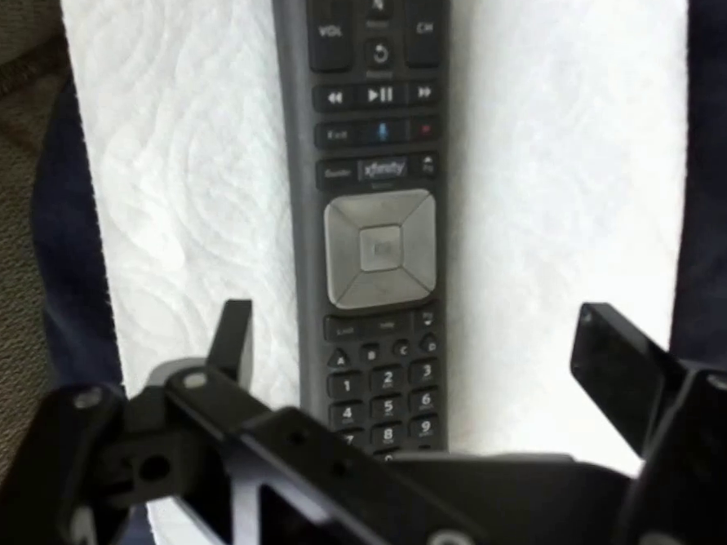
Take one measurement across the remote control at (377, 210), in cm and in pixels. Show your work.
True span: about 4.5 cm
Edge pixels: (293, 210), (445, 210)
Apparent span = 445 - 293 = 152 px
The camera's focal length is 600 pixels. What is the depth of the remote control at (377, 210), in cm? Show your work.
Depth = focal length * true span / apparent span = 600 * 4.5 / 152 = 17.8 cm
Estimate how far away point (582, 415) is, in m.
0.21
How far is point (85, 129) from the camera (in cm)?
17.2
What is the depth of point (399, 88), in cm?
16.3
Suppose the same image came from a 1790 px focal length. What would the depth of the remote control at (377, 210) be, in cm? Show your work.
Depth = focal length * true span / apparent span = 1790 * 4.5 / 152 = 53.0 cm
